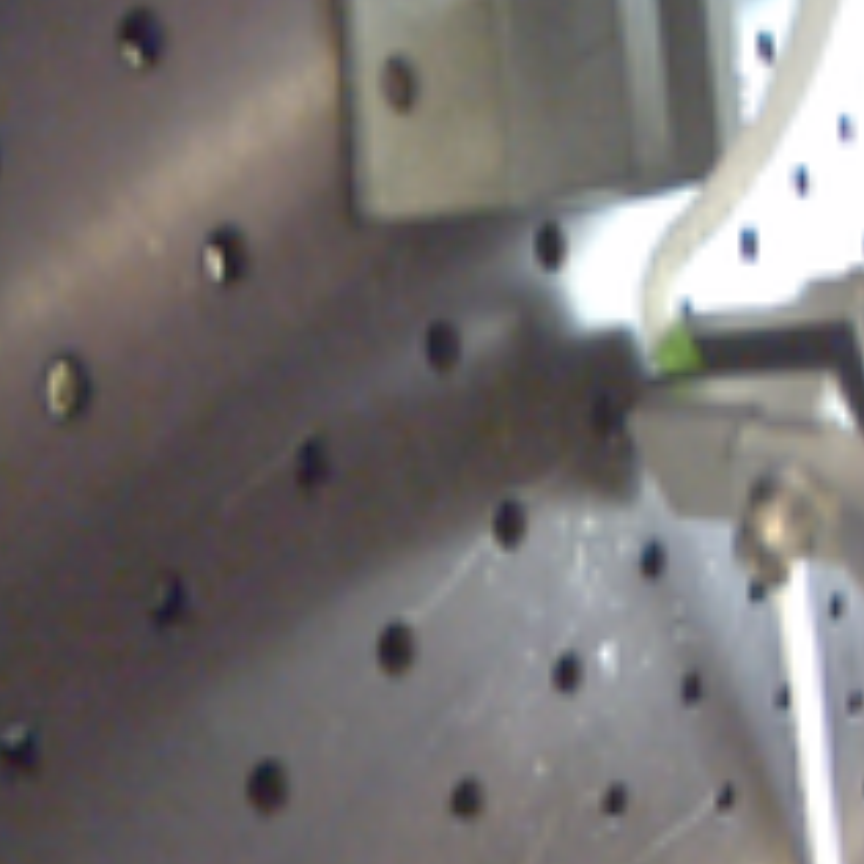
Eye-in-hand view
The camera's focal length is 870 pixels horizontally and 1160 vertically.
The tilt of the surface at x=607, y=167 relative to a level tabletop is 89°.
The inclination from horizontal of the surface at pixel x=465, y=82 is 1°.
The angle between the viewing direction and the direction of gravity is 32°.
